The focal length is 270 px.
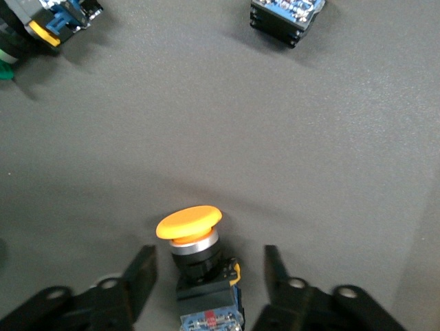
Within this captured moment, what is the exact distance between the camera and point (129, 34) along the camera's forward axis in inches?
6.72

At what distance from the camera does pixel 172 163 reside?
17.6 centimetres

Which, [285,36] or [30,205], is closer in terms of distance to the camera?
[285,36]

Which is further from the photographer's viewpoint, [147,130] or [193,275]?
[147,130]

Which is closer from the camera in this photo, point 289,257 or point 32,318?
point 32,318

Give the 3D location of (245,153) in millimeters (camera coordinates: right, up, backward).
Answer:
(16, 9, -174)

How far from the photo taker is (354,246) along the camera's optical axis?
0.575 feet

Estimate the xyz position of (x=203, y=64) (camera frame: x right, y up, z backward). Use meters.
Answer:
(-0.012, 0.066, -0.170)

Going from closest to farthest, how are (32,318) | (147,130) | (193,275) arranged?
1. (32,318)
2. (193,275)
3. (147,130)

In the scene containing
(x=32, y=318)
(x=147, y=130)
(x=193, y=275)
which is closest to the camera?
(x=32, y=318)

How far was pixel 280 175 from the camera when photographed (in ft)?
0.570

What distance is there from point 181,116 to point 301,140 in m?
0.079

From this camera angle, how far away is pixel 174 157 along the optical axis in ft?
0.575

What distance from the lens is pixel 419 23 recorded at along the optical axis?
164 mm

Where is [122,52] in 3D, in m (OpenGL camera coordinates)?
(-0.064, 0.074, -0.172)

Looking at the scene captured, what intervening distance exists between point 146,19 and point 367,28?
0.461ft

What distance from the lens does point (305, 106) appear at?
170 millimetres

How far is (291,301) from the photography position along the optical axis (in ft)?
0.324

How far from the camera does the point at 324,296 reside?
110 mm

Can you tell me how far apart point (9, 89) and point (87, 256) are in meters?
0.123

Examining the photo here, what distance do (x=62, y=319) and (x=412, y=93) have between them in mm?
220

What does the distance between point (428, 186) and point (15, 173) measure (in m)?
0.276

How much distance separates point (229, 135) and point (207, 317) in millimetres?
110
